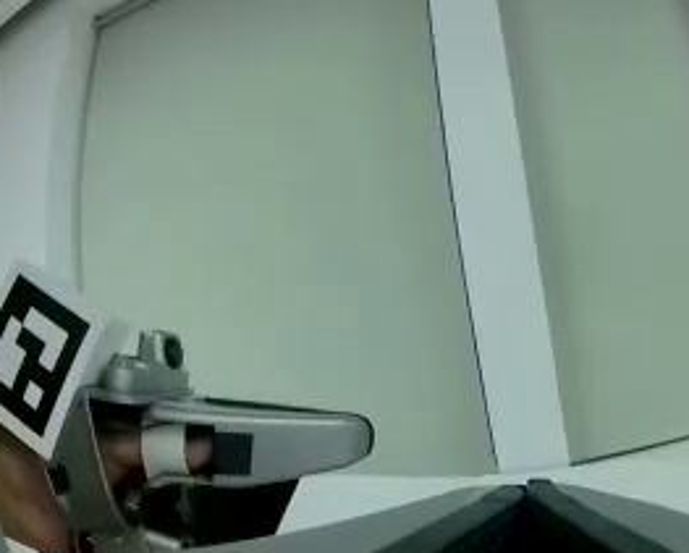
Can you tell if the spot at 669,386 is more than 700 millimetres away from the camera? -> yes
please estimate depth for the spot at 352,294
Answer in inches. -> 50.0 inches
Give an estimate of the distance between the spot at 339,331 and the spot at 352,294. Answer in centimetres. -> 12.1 centimetres
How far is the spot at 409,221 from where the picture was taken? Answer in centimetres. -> 121.3 centimetres
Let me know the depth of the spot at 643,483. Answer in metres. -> 0.744 metres
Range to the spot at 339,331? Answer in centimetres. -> 128.2 centimetres
